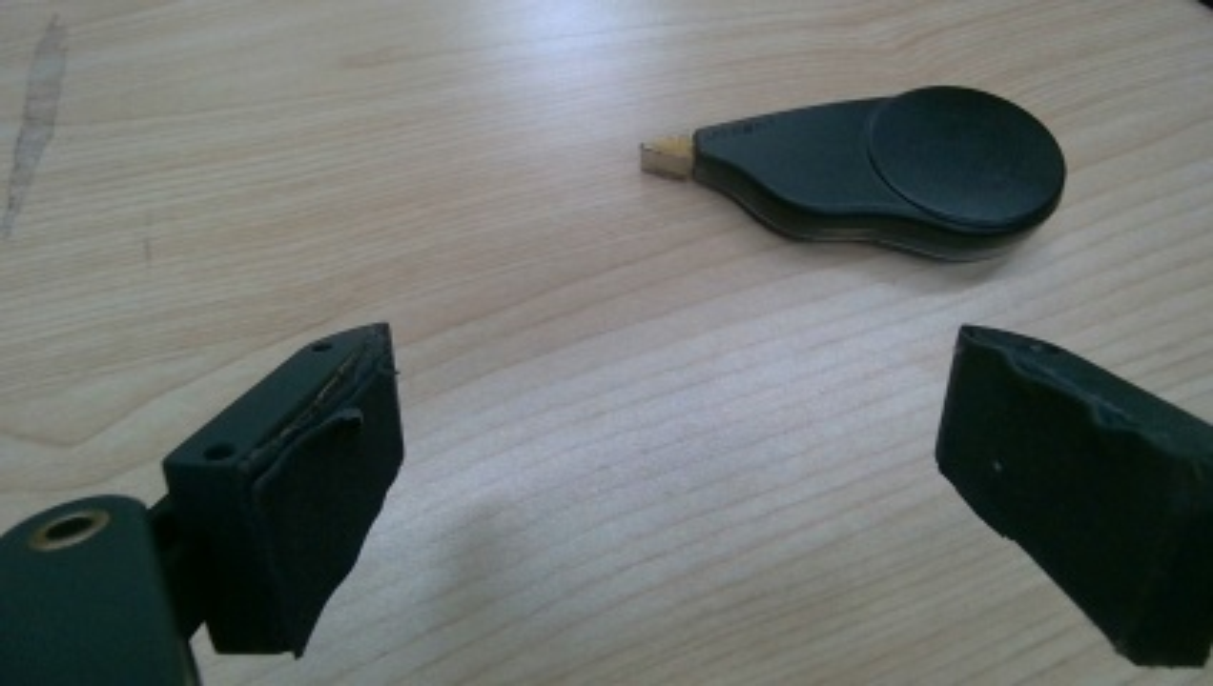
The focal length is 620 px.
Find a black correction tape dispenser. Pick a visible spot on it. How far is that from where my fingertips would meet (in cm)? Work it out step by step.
Where the fingertips would meet: pixel (659, 384), depth ~ 11.4 cm
Black correction tape dispenser: pixel (925, 170), depth ~ 15.1 cm
Ahead = object depth - fingertip depth = 15.1 - 11.4 = 3.7 cm
Right of the fingertips ~ 6.8 cm
Down from the fingertips ~ -5.0 cm
Total distance = sqrt(ahead**2 + right**2 + down**2) = sqrt(3.7**2 + 6.8**2 + (-5.0)**2) = 9.2 cm
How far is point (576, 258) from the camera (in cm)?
15.7
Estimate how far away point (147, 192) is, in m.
0.166
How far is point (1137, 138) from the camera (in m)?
0.179
